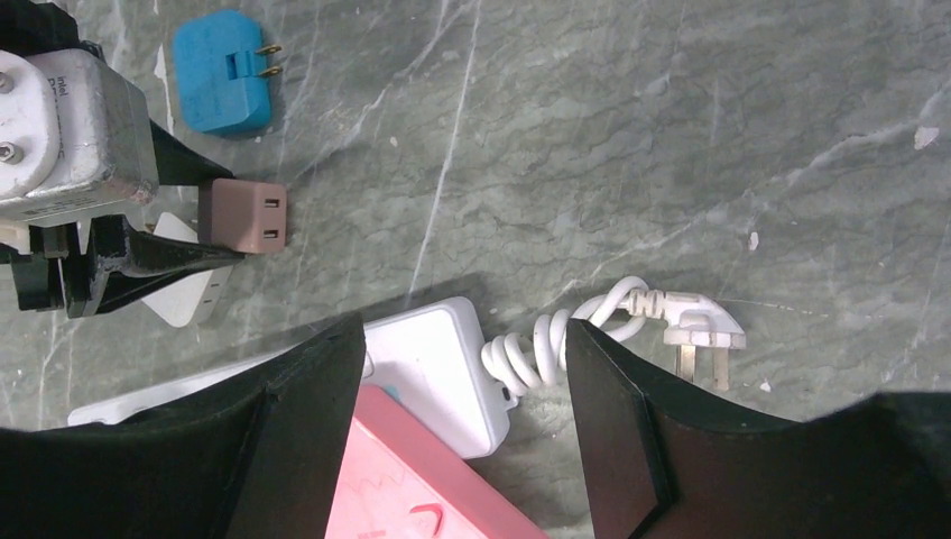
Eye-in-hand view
If this photo were rotated 90 degrees counterclockwise, would the brown USB adapter end up nearer the bottom or top?
Bottom
Knock the blue two-pin plug into the pink block at pixel column 411, row 493: which way does the pink block at pixel column 411, row 493 go on camera, left or right?
Right
Viewed upside down, would the pink block at pixel column 411, row 493 look higher in the photo than the brown USB adapter?
Yes
Which way should the blue two-pin plug slide to get closer to the centre of the photo, left or right?
Right
A person stands opposite the camera, facing it. Is 'reach right from the pink block at pixel column 411, row 493' the right advice for getting the brown USB adapter?
Yes
